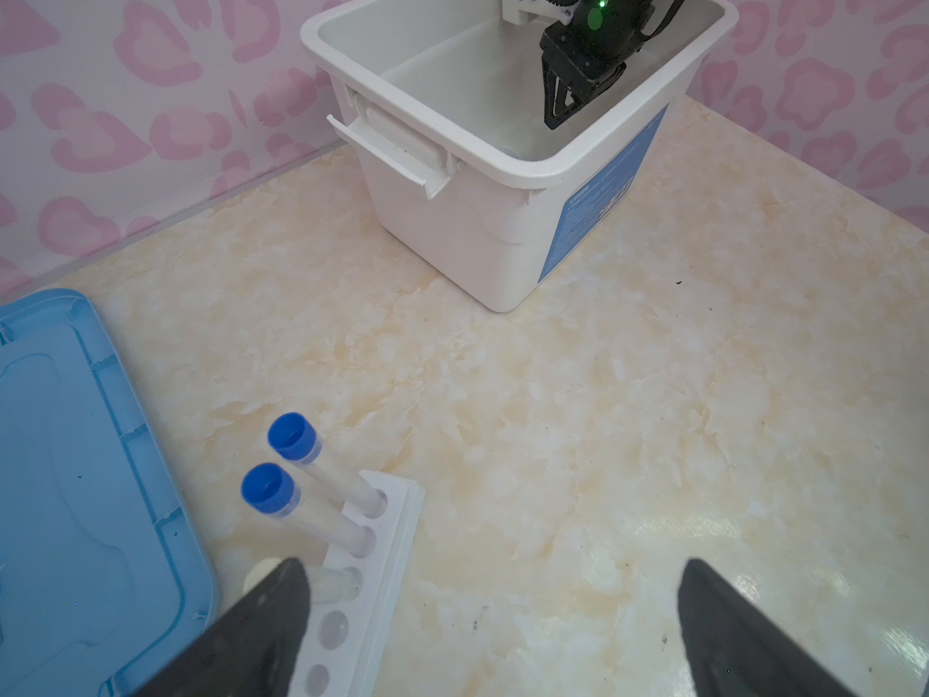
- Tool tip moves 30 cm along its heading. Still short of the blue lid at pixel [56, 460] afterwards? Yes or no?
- No
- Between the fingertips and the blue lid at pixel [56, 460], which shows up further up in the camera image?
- The blue lid at pixel [56, 460]
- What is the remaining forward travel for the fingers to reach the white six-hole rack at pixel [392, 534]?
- Approx. 11.5 cm
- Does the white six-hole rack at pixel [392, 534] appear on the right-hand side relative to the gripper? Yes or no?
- No
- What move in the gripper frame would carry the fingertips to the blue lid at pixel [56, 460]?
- Left: 31.9 cm, down: 11.2 cm and forward: 17.5 cm
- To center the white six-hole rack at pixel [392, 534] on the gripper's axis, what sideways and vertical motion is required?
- Left: 5.7 cm and down: 11.9 cm
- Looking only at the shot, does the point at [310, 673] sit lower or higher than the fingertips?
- Lower
